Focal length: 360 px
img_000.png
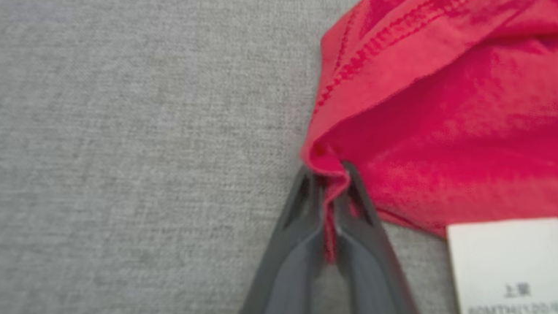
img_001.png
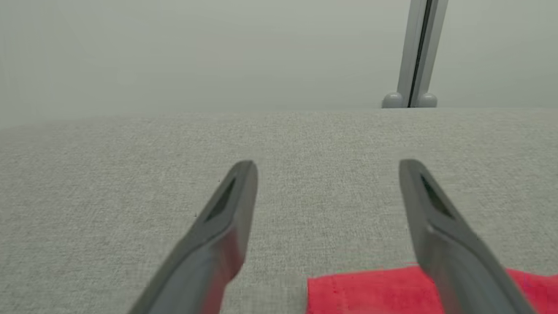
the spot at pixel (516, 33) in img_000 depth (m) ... 0.107
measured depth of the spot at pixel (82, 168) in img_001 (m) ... 0.309
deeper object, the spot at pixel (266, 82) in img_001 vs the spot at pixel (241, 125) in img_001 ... spot at pixel (266, 82) in img_001
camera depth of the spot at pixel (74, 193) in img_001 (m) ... 0.279
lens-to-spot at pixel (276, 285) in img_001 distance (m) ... 0.197
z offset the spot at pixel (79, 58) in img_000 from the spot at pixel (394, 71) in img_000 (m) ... 0.032
